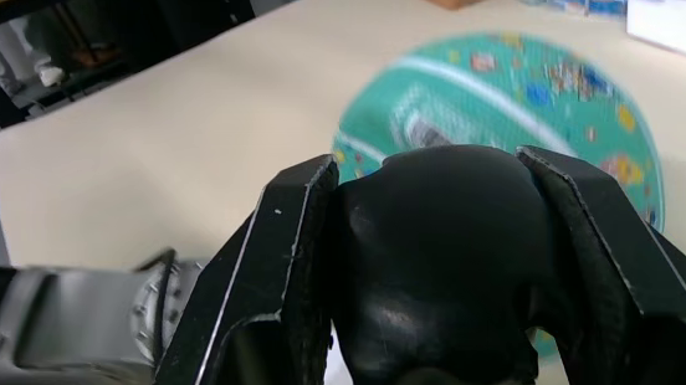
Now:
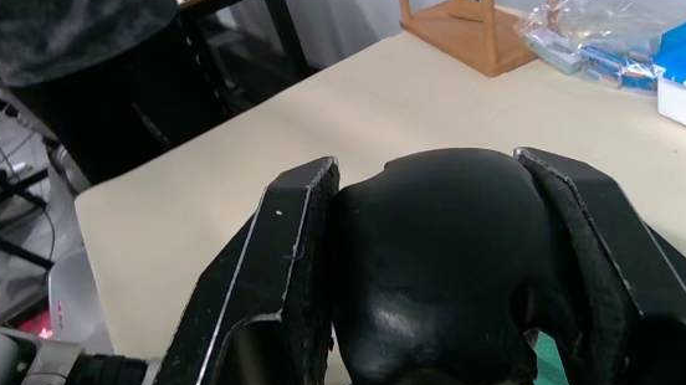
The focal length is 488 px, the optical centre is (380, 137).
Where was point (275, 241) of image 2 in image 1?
on the gripper
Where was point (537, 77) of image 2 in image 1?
[501, 10]
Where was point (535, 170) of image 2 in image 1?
on the gripper
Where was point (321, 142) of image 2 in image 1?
[267, 78]
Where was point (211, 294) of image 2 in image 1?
on the gripper
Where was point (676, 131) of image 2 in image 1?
[648, 50]
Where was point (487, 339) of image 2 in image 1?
on the gripper
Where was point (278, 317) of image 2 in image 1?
on the gripper
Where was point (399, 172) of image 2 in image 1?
on the gripper
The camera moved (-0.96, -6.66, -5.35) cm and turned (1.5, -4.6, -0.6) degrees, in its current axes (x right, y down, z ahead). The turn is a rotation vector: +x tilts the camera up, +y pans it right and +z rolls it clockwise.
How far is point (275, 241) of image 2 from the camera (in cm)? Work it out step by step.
In image 1: it moves with the camera, so can't triangulate
Depth ≈ 6.9 cm
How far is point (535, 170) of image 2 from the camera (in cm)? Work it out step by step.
In image 1: it moves with the camera, so can't triangulate
Depth ≈ 8.8 cm
